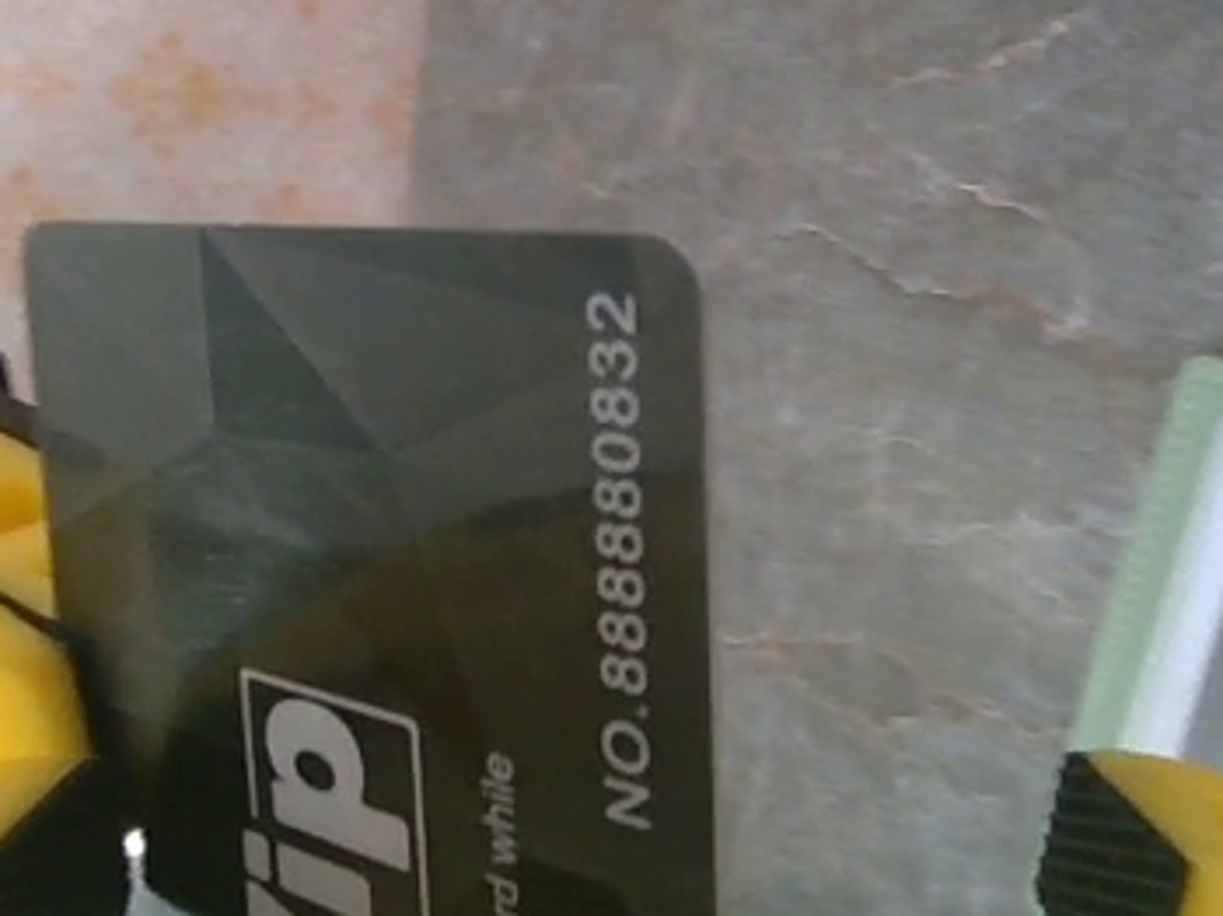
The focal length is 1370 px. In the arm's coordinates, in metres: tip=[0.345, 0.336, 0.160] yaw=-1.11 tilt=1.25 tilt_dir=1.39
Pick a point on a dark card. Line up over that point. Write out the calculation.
Dark card: pixel (372, 477)
Spot straight below the gripper: (575, 813)
Gap right in the picture ≈ 0.012 m (measured parallel to the ground, though from here the point appears left of the landing spot)
Gap up in the picture ≈ 0.022 m
Picture right, in the arm's axes = (cos(yaw), sin(yaw)) = (cos(-1.11), sin(-1.11)) = (0.445, -0.896)
Picture up, in the arm's axes = (-sin(yaw), cos(yaw)) = (0.896, 0.445)
Move = gap right * picture right + gap up * picture up = 0.012 * (0.445, -0.896) + 0.022 * (0.896, 0.445) = (0.025, -0.001) m
Target = tip + move = (0.345, 0.336) + (0.025, -0.001) = (0.370, 0.335) m
Distance to move = sqrt(0.025^2 + (-0.001)^2) = 0.025 m
Lined up before moving (within 0.02 m)? 0.025 >= 0.02, so no
